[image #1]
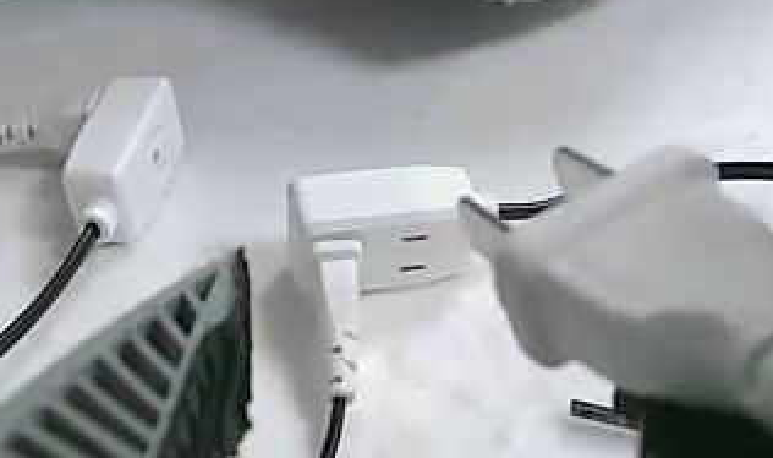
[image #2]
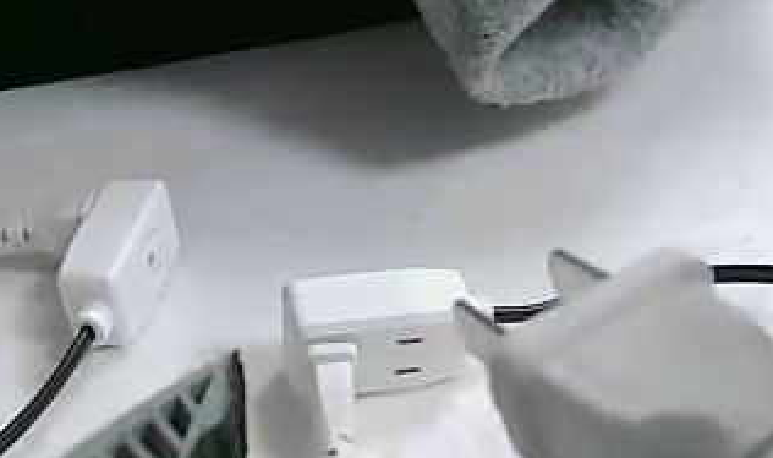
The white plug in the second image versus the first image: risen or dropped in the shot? dropped
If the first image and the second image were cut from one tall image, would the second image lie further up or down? up
